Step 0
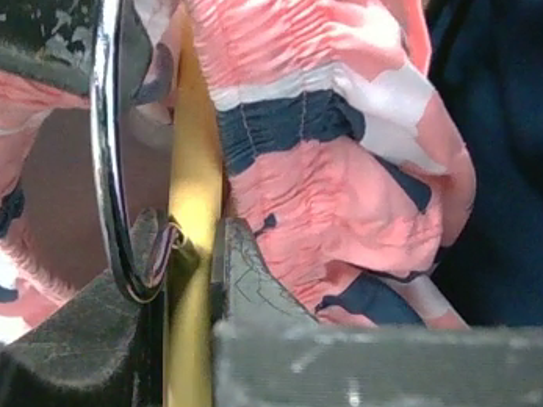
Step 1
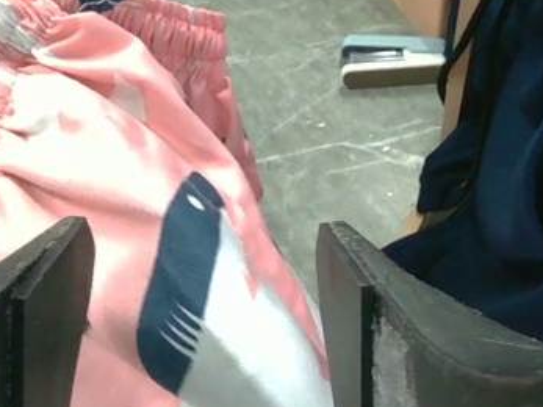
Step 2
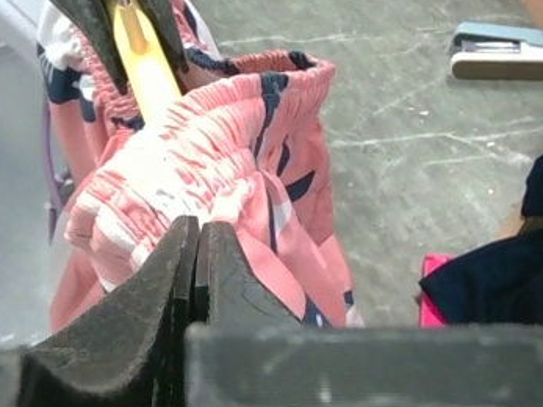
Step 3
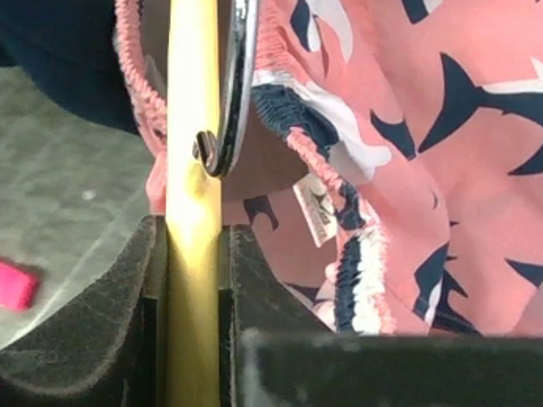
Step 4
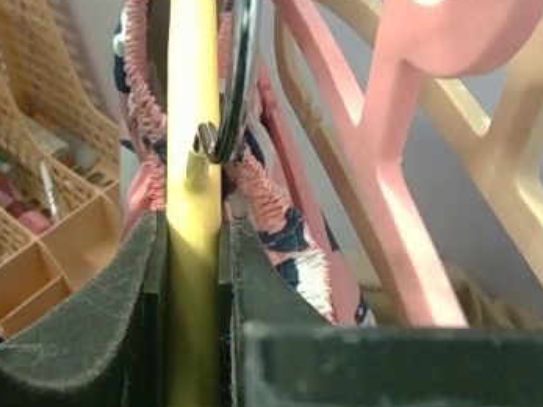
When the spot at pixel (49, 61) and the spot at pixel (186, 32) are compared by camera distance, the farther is the spot at pixel (49, 61).
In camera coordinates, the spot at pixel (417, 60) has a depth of 14 cm.
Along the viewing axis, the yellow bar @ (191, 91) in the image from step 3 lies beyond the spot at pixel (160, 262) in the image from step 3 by 3 cm.
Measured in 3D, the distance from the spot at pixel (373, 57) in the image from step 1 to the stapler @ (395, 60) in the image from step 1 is 2 cm.
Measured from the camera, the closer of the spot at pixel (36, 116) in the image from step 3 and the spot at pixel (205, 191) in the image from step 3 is the spot at pixel (205, 191) in the image from step 3.
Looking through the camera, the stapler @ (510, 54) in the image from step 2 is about 63 cm away.
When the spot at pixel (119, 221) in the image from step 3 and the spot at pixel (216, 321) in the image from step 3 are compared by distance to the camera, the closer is the spot at pixel (216, 321) in the image from step 3.
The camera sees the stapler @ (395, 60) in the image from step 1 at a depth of 66 cm.
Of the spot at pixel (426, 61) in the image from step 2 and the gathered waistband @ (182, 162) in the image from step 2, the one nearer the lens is the gathered waistband @ (182, 162) in the image from step 2.
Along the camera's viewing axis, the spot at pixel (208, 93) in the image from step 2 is 18 cm out.
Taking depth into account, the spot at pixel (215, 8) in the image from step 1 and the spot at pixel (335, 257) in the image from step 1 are 68 cm apart.
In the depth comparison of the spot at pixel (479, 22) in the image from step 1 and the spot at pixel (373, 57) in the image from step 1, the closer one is the spot at pixel (479, 22) in the image from step 1.
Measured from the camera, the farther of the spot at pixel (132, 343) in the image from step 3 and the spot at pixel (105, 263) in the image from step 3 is the spot at pixel (105, 263) in the image from step 3.
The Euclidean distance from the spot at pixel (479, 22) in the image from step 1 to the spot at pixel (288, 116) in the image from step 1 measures 27 cm.
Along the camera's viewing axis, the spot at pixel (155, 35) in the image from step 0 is 12 cm out.
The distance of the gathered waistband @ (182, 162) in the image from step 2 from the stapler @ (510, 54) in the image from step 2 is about 54 cm.
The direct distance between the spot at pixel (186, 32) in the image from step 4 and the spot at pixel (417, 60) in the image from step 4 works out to 5 cm.
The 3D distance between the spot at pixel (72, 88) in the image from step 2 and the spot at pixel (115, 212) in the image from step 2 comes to 16 cm.
